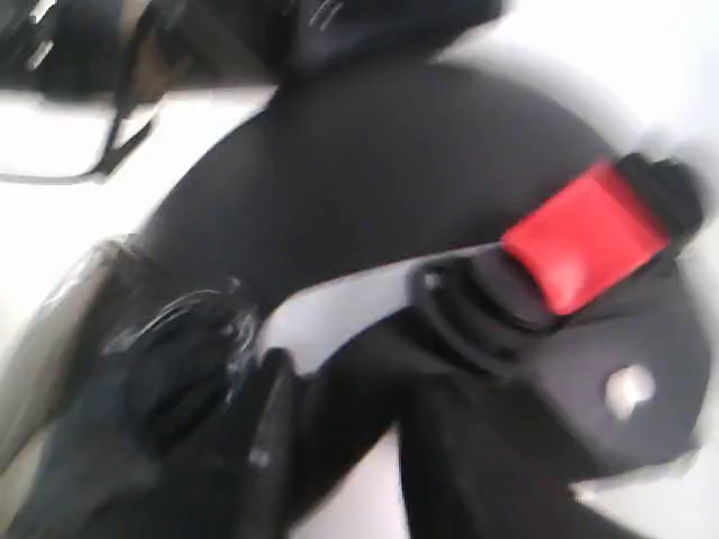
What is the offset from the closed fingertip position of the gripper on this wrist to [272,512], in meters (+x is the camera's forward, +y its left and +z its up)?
(-0.053, 0.010, 0.000)

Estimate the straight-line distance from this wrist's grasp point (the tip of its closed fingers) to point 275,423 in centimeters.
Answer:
3.6

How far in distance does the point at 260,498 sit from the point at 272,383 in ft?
0.105

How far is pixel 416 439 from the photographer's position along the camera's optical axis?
91 mm

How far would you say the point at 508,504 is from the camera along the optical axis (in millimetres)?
67

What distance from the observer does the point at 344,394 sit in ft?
0.308

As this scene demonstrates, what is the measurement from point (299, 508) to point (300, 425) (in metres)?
0.013

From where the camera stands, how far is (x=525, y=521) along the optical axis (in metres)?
0.063

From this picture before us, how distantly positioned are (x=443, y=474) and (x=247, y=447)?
2.8 cm

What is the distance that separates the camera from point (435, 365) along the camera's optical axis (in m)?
0.095

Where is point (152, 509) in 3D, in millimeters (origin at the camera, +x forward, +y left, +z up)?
(64, 24, -30)

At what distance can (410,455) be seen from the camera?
94 millimetres

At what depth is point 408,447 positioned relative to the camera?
0.314 feet

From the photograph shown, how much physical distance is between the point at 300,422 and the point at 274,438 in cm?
1.5

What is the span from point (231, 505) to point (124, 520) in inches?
0.46

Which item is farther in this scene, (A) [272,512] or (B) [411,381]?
(B) [411,381]

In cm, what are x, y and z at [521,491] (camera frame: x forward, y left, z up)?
(7.1, -2.1, -3.1)

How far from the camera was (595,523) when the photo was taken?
63mm

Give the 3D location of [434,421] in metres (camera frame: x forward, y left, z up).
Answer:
(0.089, -0.012, -0.028)

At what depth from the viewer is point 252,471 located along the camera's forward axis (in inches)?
2.90
